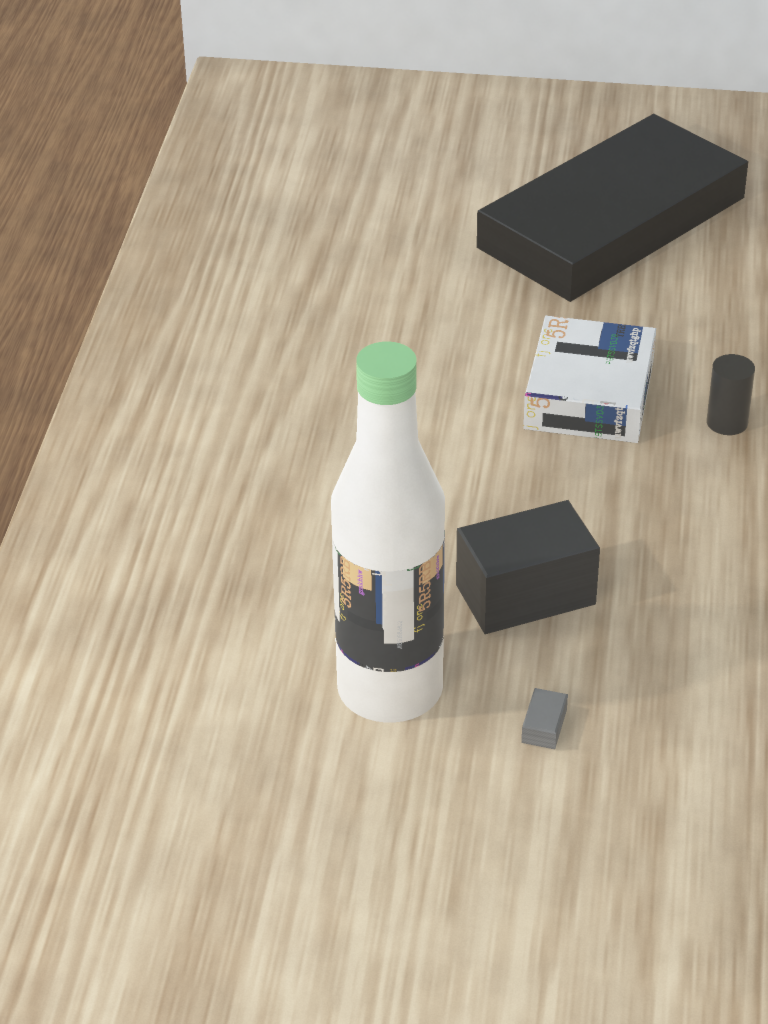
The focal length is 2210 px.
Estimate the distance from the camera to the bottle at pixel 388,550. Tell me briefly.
Approximately 1.14 meters.

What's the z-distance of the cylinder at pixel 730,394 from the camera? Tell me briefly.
Close to 1.39 meters.

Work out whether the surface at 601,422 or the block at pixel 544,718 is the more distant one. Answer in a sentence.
The surface at 601,422 is the more distant one.

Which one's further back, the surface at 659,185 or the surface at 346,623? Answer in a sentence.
The surface at 659,185, it's more distant.

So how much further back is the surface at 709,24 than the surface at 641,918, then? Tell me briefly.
Roughly 0.57 meters.

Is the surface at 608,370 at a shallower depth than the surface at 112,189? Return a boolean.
True

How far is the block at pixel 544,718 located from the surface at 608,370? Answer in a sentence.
That's roughly 0.30 meters.

